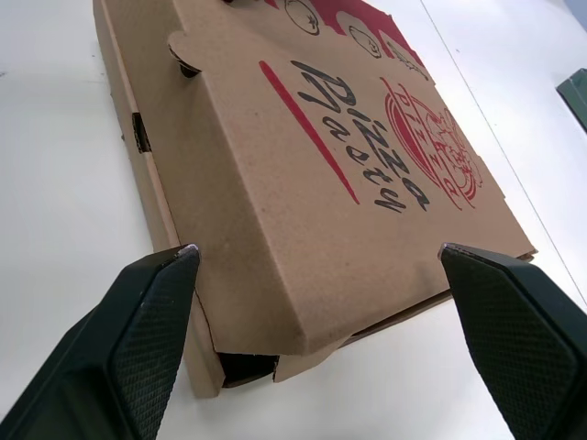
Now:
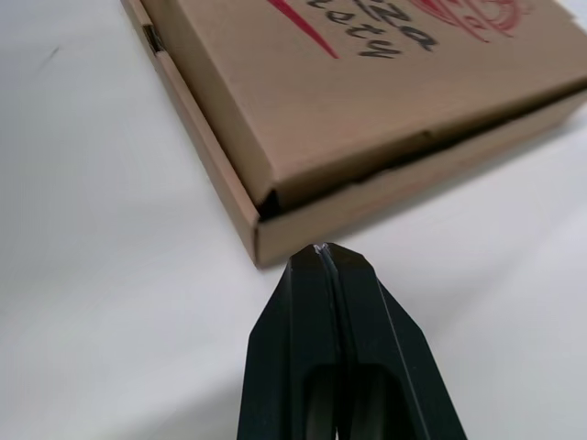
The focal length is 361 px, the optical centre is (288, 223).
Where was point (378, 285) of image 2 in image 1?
on the gripper
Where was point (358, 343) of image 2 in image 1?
on the gripper
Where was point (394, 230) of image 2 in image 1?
hidden
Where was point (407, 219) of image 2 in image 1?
hidden
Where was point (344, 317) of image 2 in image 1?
on the gripper
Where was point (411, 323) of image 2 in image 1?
on the gripper
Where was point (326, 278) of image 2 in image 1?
on the gripper
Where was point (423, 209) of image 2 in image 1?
hidden
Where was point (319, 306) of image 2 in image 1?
on the gripper
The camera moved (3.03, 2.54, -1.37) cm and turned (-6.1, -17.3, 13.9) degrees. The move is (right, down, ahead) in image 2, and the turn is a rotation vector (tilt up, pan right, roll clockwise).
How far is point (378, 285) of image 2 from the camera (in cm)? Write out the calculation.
In image 1: it moves with the camera, so can't triangulate
Estimated depth: about 7.2 cm
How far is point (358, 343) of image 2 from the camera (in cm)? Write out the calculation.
In image 1: it moves with the camera, so can't triangulate
Estimated depth: about 6.0 cm
